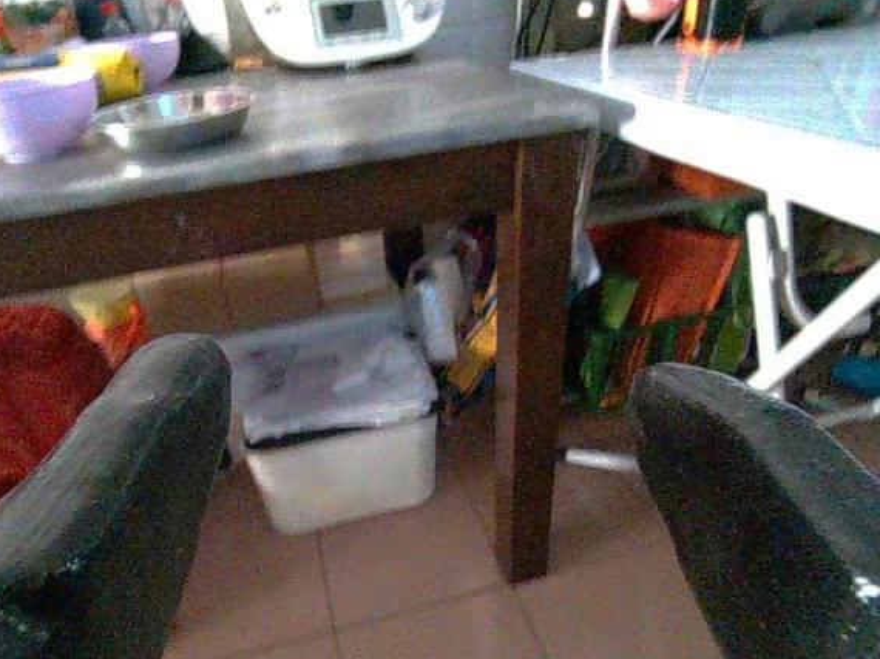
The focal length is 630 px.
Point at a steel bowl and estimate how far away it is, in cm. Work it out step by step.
Location: (175, 121)
Edge pixels: (105, 134), (249, 105)
Size in pixels = √((249 − 105)² + (134 − 105)²) = 147 px
Physical size ≈ 12.9 cm
Depth = focal length × physical size ÷ size in pixels = 630 × 12.9 ÷ 147 = 55.3 cm
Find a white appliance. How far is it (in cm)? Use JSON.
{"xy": [318, 17], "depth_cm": 84.6}
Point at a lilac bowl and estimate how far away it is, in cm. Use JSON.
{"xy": [20, 118], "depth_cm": 54.5}
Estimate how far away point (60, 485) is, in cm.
6.3
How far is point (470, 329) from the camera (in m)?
1.080
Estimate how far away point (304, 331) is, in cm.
108.5
